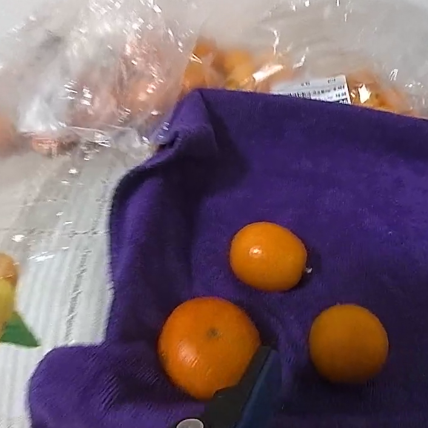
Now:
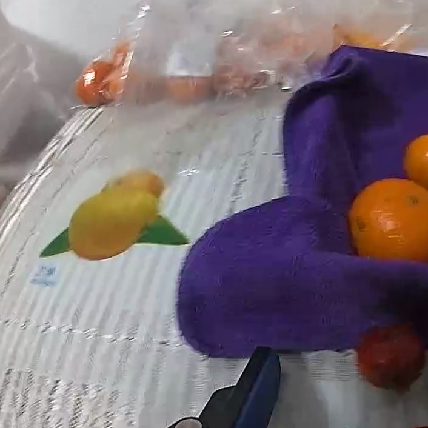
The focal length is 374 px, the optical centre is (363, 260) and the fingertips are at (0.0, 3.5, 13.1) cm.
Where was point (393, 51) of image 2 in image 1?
[252, 92]
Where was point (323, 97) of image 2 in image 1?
[149, 180]
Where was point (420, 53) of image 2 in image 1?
[283, 91]
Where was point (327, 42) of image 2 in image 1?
[178, 85]
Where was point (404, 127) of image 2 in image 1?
[251, 190]
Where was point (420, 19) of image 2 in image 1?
[294, 42]
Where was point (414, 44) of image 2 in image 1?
[281, 76]
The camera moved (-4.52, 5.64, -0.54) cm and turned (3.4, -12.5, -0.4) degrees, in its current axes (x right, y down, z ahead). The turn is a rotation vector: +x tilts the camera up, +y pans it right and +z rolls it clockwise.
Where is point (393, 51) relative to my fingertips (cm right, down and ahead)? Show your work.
In image 1: (252, 92)
Lens distortion: too large to triangulate
Depth by eye: about 24.3 cm
Right of the camera: about 2.2 cm
Down from the camera: about -15.4 cm
From the fingertips = (right, down, depth) - fingertips = (2.2, -15.4, 24.3) - (0.0, 3.5, 13.1) = (2.2, -18.9, 11.2) cm
Between the fingers? no
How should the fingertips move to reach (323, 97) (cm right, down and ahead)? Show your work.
In image 1: (149, 180)
Lens distortion: noticeable, but triangulation still works here
Corrected for the turn = (149, 180) rotated by (-3.4, 12.5, 0.4) degrees = (249, 208)
Shift in y = 208 - 97 = 111 px
Pixels from centre = 208 - 260 = -52 px
Depth = (focal length * move down - pixels from centre * move ahead) / shift = (374 * 5.64 - (-52) * (-0.54)) / 111 = (2109.36 - 28.08) / 111 = 2081.28 / 111 = 18.8 cm
Right of the camera: about -2.2 cm
Down from the camera: about -8.8 cm
From the fingertips = (right, down, depth) - fingertips = (-2.2, -8.8, 18.8) - (0.0, 3.5, 13.1) = (-2.2, -12.3, 5.7) cm
Between the fingers? no
